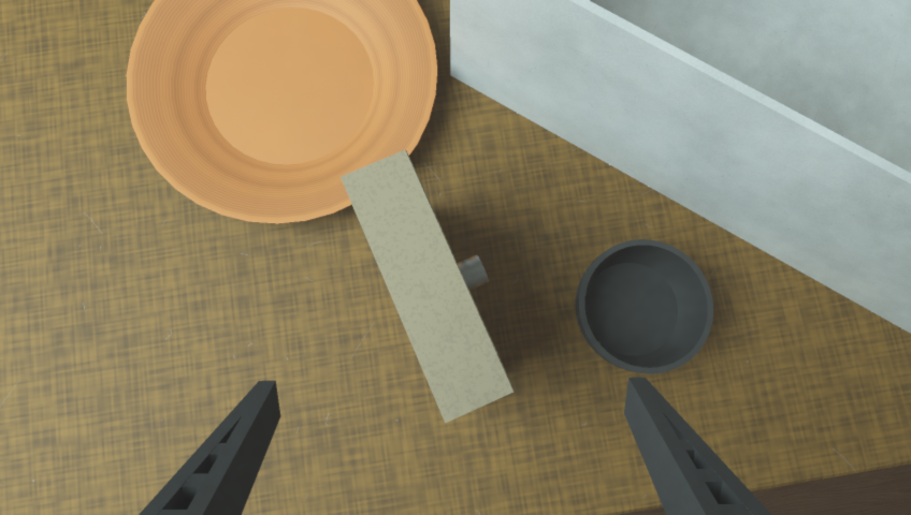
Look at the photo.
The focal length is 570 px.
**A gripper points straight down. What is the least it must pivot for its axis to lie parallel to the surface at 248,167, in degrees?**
65 deg

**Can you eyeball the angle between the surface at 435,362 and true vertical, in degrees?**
90 deg

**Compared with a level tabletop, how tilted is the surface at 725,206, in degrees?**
90 deg

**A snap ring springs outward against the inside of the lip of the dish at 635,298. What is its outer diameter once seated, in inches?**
2.4 in

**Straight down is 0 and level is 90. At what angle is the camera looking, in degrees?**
9 deg

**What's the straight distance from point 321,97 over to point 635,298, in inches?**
8.3 in

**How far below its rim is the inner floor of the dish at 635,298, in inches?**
1.0 in

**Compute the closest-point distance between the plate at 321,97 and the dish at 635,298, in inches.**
4.4 in

